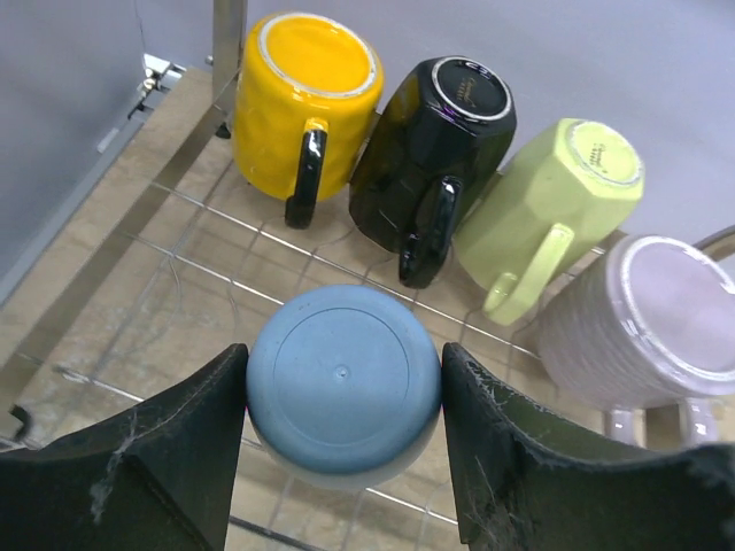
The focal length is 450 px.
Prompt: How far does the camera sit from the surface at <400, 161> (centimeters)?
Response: 26cm from the camera.

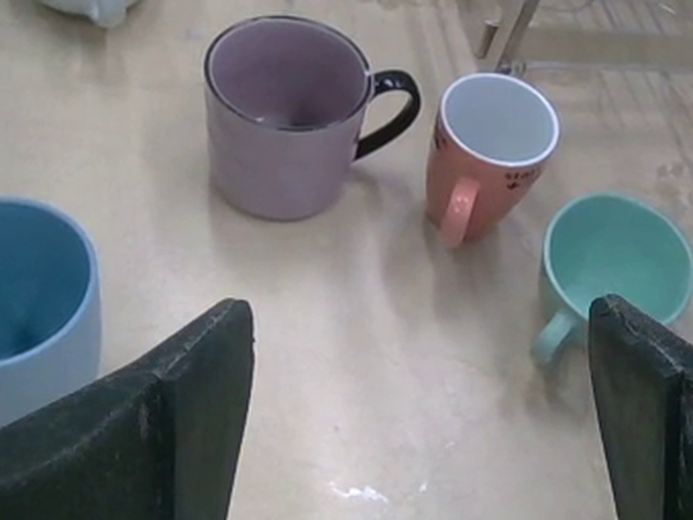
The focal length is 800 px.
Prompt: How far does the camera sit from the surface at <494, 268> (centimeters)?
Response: 49cm from the camera.

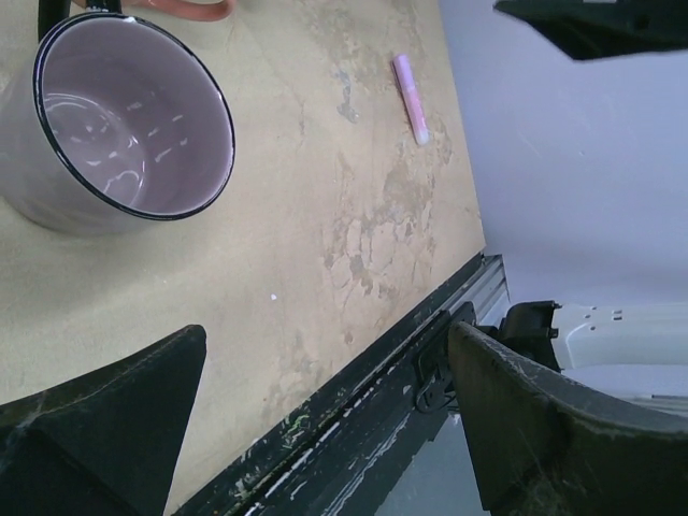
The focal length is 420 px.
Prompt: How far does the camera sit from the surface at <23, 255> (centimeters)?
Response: 21cm from the camera.

